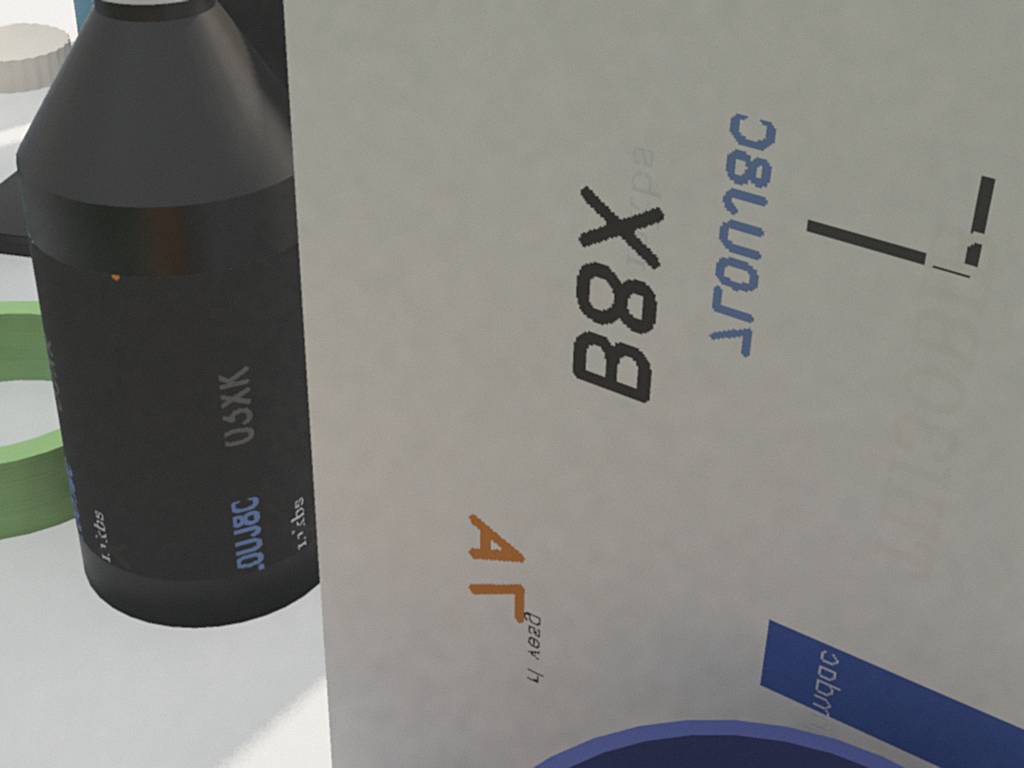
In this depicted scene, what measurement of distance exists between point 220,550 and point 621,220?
0.181 m

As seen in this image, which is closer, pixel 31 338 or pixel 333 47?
pixel 333 47

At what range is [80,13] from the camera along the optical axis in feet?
2.309

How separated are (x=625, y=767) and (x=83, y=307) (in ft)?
0.579

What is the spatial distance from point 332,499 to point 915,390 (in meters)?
0.123

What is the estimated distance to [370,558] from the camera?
0.283 metres

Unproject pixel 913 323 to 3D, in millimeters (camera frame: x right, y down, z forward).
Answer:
(52, -8, 193)

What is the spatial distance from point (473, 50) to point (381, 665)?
0.132 meters

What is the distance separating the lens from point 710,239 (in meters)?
0.206

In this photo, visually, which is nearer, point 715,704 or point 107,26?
point 715,704

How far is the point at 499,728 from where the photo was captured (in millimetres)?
282

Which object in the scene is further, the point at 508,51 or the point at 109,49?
the point at 109,49

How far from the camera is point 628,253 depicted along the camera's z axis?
216 mm

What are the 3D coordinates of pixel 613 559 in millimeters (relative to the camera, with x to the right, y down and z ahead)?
(17, 29, 244)

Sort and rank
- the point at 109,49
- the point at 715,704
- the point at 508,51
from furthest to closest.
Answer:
1. the point at 109,49
2. the point at 715,704
3. the point at 508,51

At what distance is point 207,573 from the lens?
362 millimetres

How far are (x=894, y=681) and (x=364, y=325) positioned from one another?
10.4 centimetres

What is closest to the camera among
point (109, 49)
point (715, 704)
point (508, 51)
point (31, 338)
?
point (508, 51)

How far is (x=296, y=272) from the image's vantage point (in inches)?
13.29

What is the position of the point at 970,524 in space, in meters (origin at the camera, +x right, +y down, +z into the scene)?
(0.062, 0.019, 0.201)

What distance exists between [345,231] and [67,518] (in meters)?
0.194

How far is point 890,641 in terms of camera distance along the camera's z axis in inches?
8.58

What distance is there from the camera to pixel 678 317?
215mm
